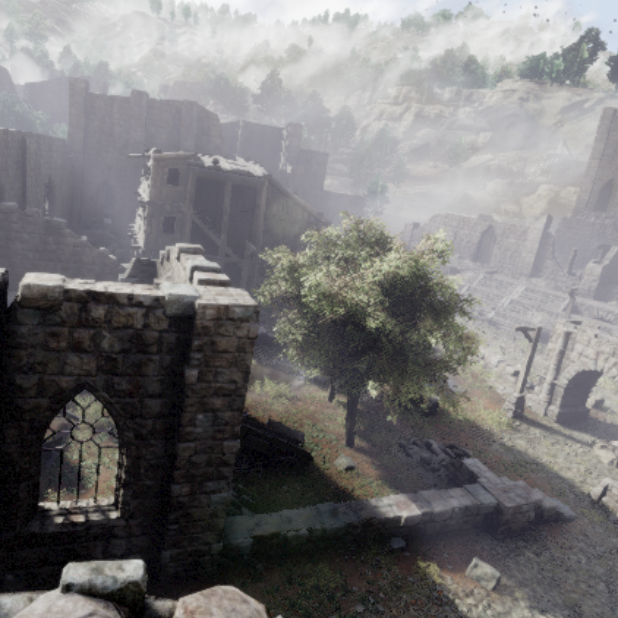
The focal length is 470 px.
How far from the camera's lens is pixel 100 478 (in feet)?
43.9

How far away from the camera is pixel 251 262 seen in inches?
1175

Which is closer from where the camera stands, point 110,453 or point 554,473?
point 110,453

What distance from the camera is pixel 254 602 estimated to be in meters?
3.86

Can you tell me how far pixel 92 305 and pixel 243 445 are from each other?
8899 millimetres

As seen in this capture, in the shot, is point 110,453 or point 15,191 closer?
point 110,453

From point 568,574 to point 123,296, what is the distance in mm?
14354

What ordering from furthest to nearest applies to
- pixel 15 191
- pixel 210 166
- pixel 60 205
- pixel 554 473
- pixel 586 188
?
1. pixel 586 188
2. pixel 60 205
3. pixel 15 191
4. pixel 210 166
5. pixel 554 473

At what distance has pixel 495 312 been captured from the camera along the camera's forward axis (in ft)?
130

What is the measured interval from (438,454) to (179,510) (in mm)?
11058

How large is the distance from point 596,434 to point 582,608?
1386 centimetres

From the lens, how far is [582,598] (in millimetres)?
13264

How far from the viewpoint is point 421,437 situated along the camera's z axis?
66.6ft

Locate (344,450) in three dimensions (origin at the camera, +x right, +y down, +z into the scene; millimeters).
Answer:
(1281, 5256, 17920)

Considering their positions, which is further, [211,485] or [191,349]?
[211,485]

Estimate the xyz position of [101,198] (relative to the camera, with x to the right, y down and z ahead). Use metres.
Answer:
(-18.92, -10.09, 41.18)

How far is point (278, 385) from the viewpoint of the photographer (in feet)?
69.3

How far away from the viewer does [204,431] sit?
9.82 m

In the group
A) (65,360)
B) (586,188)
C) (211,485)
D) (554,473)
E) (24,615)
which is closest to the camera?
(24,615)

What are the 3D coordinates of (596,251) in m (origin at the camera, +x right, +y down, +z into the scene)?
(32.81, -6.77, 55.46)

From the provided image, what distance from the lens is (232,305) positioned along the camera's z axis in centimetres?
921

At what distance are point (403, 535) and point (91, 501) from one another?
27.9 feet

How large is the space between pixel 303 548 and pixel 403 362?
21.7ft
